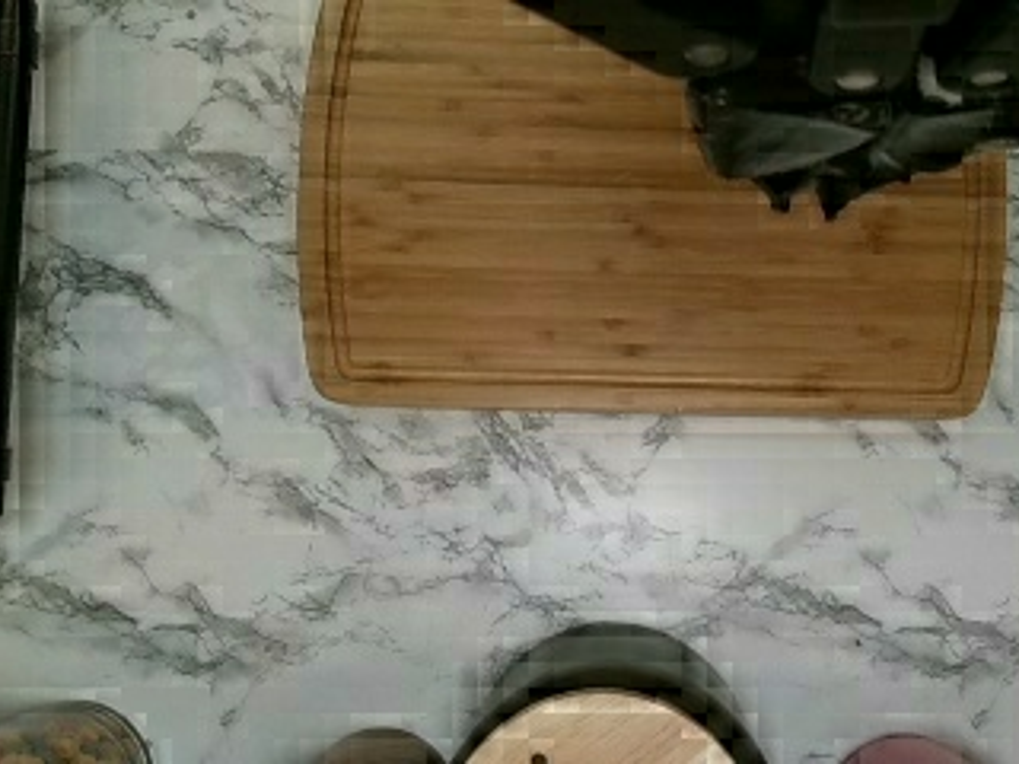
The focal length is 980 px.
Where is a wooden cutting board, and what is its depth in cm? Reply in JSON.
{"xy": [581, 240], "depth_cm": 58.6}
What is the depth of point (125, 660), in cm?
57.8
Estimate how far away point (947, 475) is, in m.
0.598
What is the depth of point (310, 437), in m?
0.590
